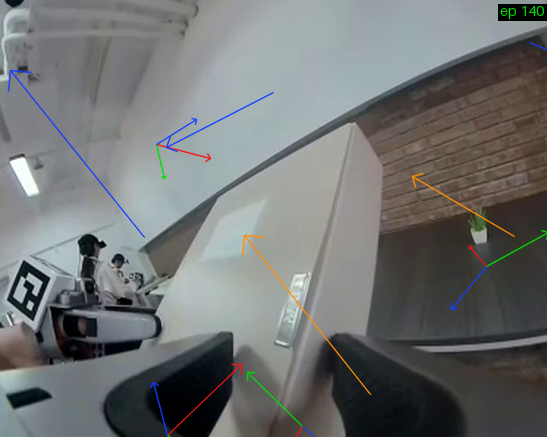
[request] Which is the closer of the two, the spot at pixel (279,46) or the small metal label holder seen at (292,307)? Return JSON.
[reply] {"estimate": "small metal label holder seen at (292,307)"}
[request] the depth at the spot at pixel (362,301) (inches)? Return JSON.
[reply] {"estimate_in": 4.3}
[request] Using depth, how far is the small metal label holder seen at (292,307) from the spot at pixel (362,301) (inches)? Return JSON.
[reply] {"estimate_in": 1.6}
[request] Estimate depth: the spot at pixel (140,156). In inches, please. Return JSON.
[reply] {"estimate_in": 104.2}
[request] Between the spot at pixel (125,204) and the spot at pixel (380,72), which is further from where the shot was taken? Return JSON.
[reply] {"estimate": "spot at pixel (125,204)"}
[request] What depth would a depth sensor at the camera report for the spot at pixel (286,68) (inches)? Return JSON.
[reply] {"estimate_in": 43.2}
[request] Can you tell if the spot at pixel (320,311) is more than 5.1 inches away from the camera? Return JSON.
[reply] {"estimate": false}
